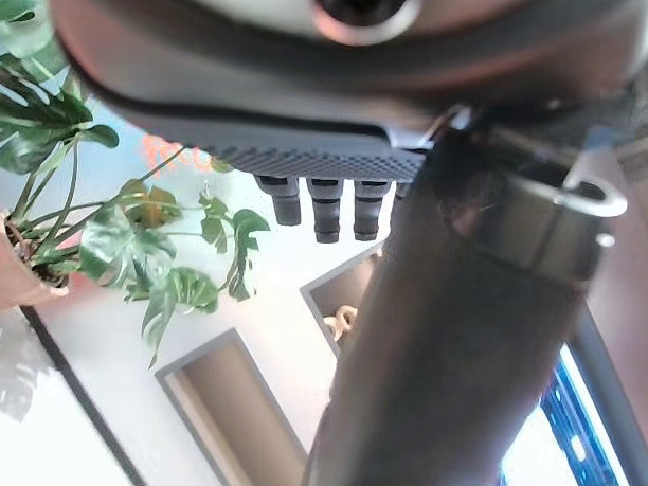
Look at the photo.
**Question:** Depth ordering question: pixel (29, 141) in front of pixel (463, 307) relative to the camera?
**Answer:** no

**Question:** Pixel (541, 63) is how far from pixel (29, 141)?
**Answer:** 85.6 centimetres

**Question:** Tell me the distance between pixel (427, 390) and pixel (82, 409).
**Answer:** 150.3 centimetres

